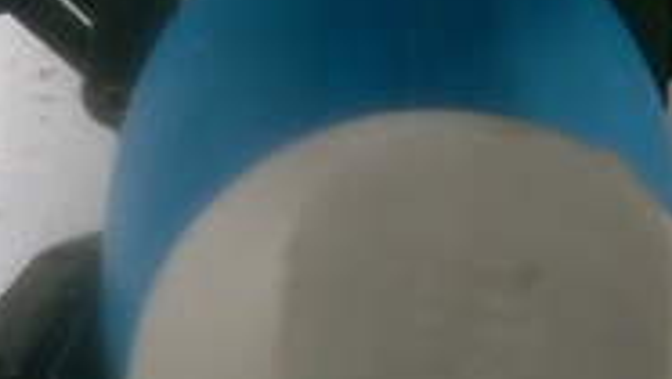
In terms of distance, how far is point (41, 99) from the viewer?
329mm

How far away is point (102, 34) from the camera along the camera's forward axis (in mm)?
101

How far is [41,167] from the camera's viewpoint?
32.8 centimetres

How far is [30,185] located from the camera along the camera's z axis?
0.327 metres

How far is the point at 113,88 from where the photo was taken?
0.105 m
